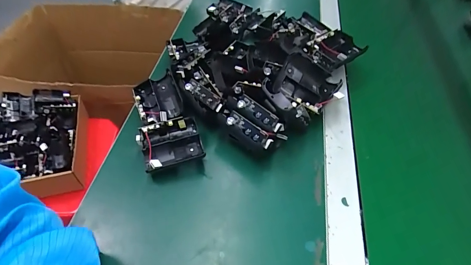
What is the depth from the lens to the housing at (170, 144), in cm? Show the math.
Opposite edges: (141, 151), (199, 134)
Real span across the line of sight ≈ 8.1 cm
Span in the image = √((199 - 141)² + (151 - 134)²) = 60 px
Focal length ≈ 290 px
Depth = focal length · real span / span in the image = 290 · 8.1 / 60 = 39.1 cm
